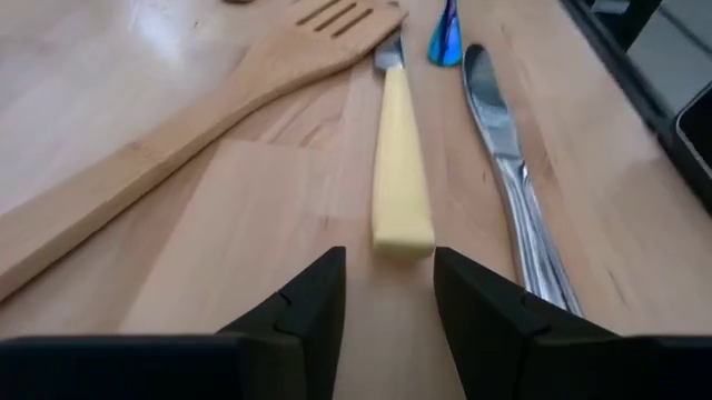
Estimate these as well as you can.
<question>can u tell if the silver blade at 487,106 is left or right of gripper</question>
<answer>right</answer>
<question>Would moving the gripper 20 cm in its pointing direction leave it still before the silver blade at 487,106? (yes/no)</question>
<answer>No</answer>
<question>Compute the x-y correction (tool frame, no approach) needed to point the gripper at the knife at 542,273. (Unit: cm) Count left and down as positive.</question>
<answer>[-5, 0]</answer>
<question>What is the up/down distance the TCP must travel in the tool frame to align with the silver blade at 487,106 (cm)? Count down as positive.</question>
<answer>-4</answer>
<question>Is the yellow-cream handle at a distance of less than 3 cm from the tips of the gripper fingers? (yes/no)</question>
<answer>Yes</answer>
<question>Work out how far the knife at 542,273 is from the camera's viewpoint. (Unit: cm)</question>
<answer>11</answer>
